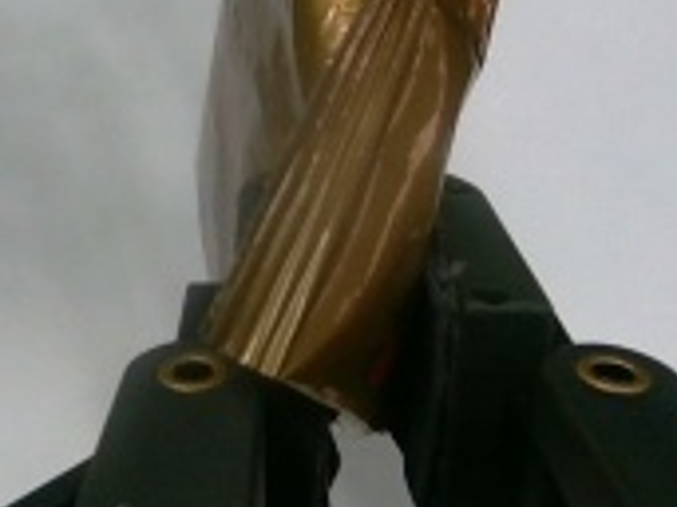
Input: Estimate the camera's range to point [488, 73]. [centimetres] Tell me briefly.
Output: Point [488, 73] sits 39.7 cm from the camera.
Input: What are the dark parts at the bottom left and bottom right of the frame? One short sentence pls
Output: They are the gripper's fingers.
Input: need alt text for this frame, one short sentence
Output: A shiny gold-brown wrapper with a clear plastic part sits between two dark gripper fingers against a pale background.
Input: Checking: how far is point [627, 441] from my camera right now in centimetres? Tell me briefly.
Output: Point [627, 441] lies at roughly 6.7 cm from the camera.
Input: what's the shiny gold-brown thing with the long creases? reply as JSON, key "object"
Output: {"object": "plastic wrapper or packet"}
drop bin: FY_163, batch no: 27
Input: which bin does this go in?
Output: bin FY_163
Input: Work out how far the packet at [362, 61] is from the camera's viewpoint. [centimetres] Tell me briefly.
Output: The packet at [362, 61] sits 7.7 cm from the camera.
